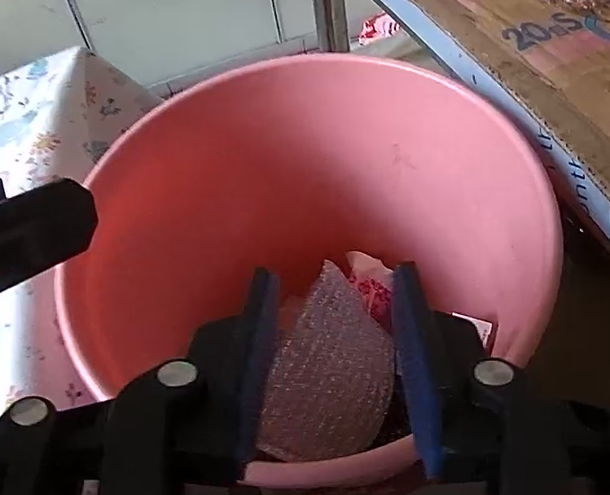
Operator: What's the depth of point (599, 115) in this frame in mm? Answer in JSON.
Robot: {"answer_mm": 177}
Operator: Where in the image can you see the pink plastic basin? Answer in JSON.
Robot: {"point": [316, 151]}
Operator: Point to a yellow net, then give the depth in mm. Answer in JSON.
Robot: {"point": null, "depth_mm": null}
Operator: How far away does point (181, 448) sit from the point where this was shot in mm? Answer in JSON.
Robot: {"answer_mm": 72}
